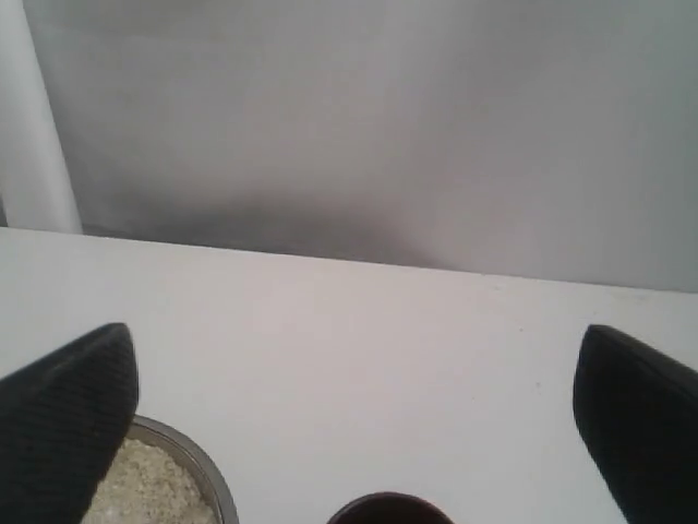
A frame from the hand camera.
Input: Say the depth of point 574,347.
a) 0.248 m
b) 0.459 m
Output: b)
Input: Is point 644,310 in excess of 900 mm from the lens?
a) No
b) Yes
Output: a)
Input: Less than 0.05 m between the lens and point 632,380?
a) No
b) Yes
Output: a)
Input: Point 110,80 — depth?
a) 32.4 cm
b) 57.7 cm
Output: b)
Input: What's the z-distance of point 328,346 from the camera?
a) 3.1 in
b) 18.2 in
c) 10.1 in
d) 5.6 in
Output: b)
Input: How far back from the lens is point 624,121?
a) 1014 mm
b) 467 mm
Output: b)
